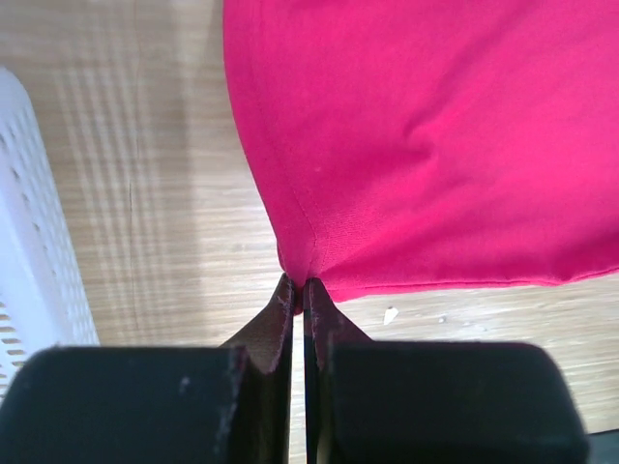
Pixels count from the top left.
**which is deeper the point at (260, 287) or the point at (119, 197)
Tell me briefly.**
It's the point at (260, 287).

**Range to the point at (602, 385)? [inches] Tell me briefly.**
That's 15.8 in.

**Estimate the real-world distance between the point at (424, 88) and the point at (599, 74). [inches] Tell me briefly.**
~4.3 in

**Is the point at (311, 232) less than 4.4 in away from where the picture was taken? Answer yes or no.**
no

**What's the length of the vector from the point at (464, 170) to the point at (602, 385)? [inches] Tell me briefly.**
It comes to 13.5 in.

**Compute the depth of the point at (464, 170) in camera coordinates. [inches] Tell me briefly.**
It's 9.0 in away.

**depth of the point at (424, 88)
[inches] Tell me briefly.**
Approximately 7.9 in.

